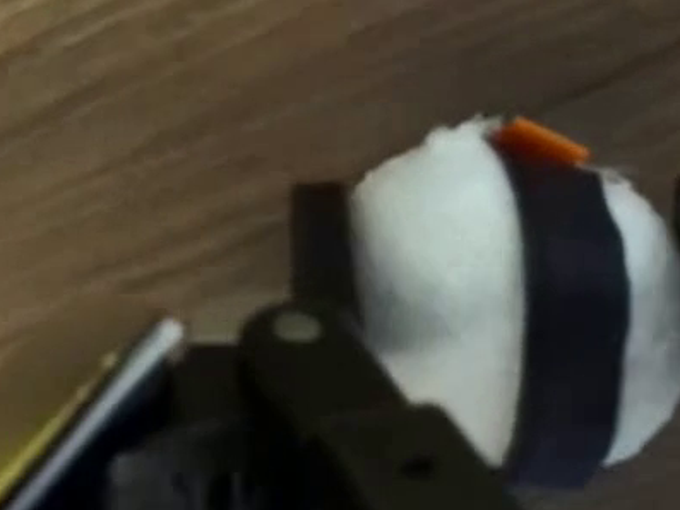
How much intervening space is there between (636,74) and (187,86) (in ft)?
0.204

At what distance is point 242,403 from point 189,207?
0.195 ft

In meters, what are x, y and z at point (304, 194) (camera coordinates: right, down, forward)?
(-0.005, -0.008, 0.162)

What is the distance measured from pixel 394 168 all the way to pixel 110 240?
1.80 inches

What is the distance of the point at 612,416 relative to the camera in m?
0.155

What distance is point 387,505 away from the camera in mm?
93

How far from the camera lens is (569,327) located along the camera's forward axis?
0.150 m

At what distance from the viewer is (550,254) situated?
0.150 metres

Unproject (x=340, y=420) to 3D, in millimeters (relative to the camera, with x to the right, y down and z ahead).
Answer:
(0, 13, 105)

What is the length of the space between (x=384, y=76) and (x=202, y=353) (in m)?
0.056

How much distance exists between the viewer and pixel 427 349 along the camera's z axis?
0.151 meters

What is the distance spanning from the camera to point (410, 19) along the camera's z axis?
0.169 metres

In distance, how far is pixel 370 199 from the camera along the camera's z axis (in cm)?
15.8

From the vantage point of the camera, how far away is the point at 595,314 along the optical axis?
0.151m

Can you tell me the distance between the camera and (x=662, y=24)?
170mm

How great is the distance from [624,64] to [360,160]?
0.039m

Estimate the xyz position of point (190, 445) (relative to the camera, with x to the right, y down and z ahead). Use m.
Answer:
(-0.014, 0.017, 0.118)
